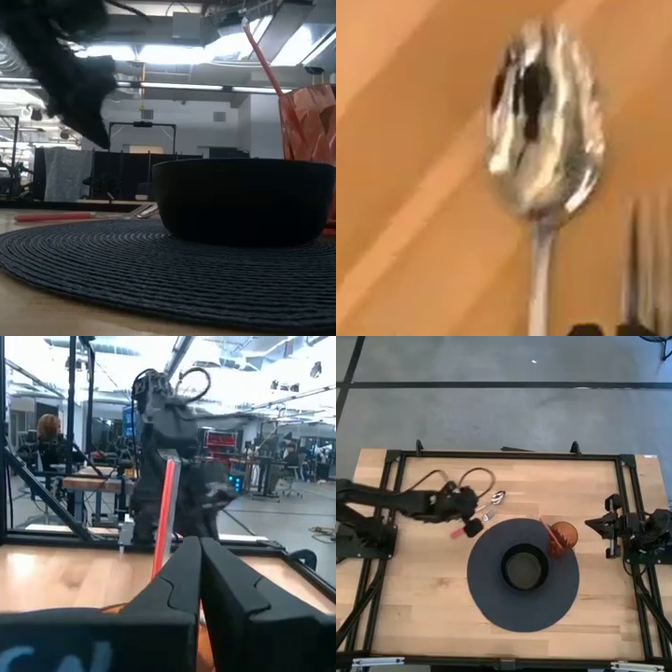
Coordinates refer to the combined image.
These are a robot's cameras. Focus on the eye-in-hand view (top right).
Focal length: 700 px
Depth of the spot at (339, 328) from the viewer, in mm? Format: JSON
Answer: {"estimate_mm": 236}
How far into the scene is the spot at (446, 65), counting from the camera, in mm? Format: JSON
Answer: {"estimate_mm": 285}
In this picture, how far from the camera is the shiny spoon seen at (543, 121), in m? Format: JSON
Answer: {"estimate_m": 0.255}
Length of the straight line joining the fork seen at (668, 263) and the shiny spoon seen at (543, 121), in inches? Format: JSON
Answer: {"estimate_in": 2.7}
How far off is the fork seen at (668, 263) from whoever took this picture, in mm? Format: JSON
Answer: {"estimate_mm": 231}
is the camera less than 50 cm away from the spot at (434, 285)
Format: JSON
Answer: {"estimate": true}
